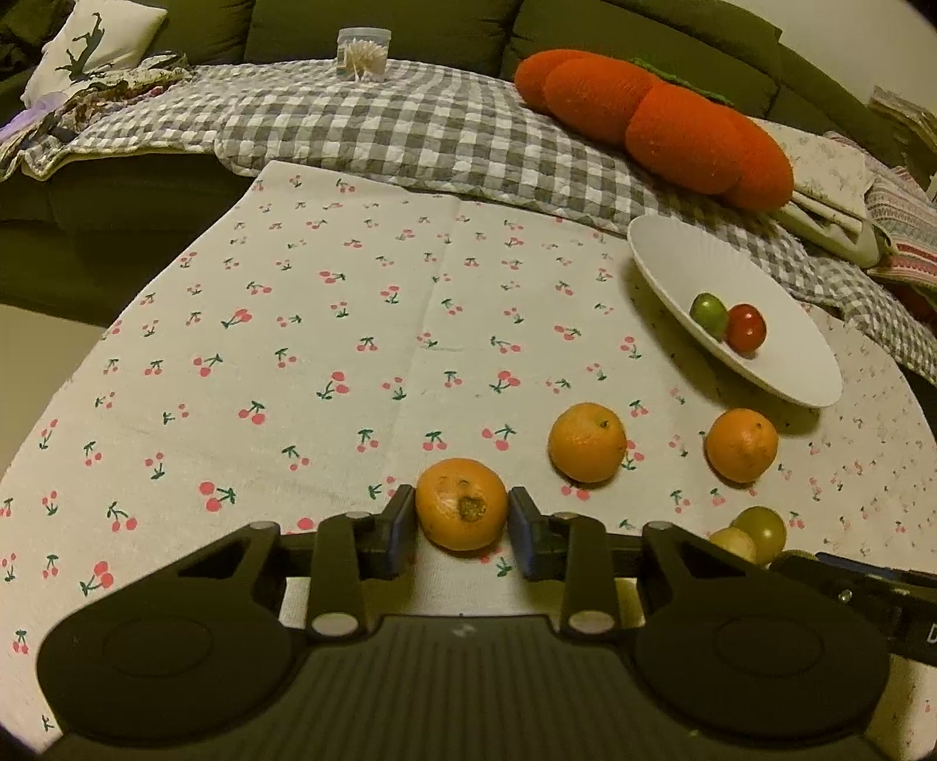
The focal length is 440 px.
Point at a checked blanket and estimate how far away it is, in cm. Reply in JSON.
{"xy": [381, 129], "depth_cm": 33.8}
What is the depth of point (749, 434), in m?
0.188
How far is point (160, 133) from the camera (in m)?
0.326
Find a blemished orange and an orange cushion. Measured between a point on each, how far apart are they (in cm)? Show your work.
Blemished orange: pixel (444, 498), depth ≈ 14.1 cm
Orange cushion: pixel (655, 122), depth ≈ 31.6 cm
Gap across the image ≈ 33.7 cm
Depth gap = 31.6 - 14.1 = 17.5 cm
Straight-line distance = √(gap across the image² + depth gap²) = √(33.7² + 17.5²) = 38.0 cm
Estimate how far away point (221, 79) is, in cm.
52.1
